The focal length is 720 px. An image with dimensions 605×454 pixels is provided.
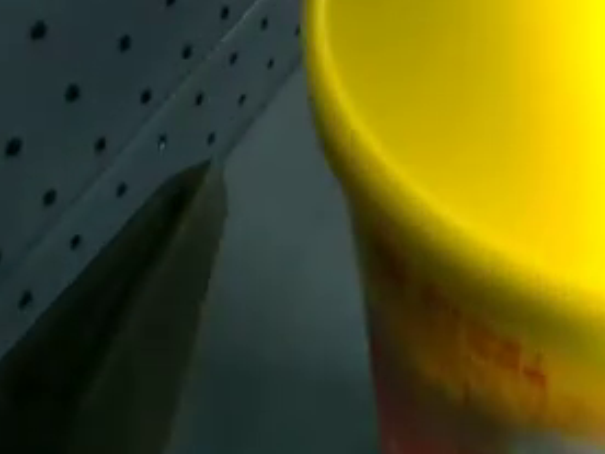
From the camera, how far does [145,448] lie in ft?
0.317

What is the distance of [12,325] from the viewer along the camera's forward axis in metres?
0.249

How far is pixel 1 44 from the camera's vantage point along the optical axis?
20.9 centimetres

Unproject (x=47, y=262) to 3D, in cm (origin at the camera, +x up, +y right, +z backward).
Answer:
(-1.1, -8.0, -25.2)

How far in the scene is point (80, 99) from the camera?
0.242 meters

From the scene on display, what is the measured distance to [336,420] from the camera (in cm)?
25.1

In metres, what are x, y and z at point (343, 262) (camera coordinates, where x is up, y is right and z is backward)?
(-0.014, 0.018, -0.289)

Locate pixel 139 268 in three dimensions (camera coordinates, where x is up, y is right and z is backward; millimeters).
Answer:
(-6, -21, -101)

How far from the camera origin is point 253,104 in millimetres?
334

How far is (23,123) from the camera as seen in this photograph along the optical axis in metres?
0.226

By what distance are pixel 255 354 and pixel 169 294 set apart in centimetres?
16.9

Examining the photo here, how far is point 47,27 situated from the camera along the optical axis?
221mm

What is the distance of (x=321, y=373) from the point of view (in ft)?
0.858
